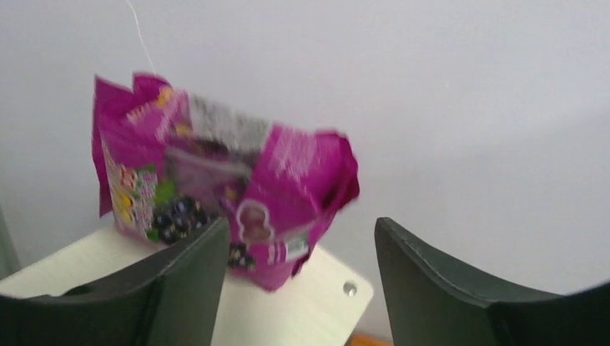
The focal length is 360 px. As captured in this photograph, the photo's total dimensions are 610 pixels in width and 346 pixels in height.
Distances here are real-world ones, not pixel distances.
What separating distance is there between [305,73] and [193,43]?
10.7 centimetres

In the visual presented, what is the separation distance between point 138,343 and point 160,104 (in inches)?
6.10

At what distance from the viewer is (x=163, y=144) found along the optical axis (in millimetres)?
193

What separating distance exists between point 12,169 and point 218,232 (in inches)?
17.21

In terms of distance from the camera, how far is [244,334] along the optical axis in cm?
24.4

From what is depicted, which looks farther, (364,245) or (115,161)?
(364,245)

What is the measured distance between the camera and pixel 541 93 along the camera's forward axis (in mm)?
353

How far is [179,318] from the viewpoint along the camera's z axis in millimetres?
92

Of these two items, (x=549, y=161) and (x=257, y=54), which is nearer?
(x=257, y=54)

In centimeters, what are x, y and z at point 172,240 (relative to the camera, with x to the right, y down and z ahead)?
(-8.8, 4.4, 23.7)

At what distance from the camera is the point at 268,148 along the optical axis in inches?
7.80

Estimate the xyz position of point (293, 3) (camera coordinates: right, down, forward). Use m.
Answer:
(-0.010, -0.147, 0.312)

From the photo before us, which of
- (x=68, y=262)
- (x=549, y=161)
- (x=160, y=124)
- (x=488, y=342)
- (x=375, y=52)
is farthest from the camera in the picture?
(x=549, y=161)

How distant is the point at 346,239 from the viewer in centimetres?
47.9

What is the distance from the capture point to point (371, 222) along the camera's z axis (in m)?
0.46

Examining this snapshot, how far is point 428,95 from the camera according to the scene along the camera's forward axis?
35.7 centimetres

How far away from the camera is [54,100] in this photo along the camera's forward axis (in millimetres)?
370

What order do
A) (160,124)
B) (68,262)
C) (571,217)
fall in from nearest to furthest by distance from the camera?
(160,124), (68,262), (571,217)

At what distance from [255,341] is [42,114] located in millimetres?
332

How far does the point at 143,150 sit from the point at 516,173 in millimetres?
395

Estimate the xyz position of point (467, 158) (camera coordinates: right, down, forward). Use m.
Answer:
(0.182, -0.016, 0.398)

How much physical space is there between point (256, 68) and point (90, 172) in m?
0.24

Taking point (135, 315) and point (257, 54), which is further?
point (257, 54)
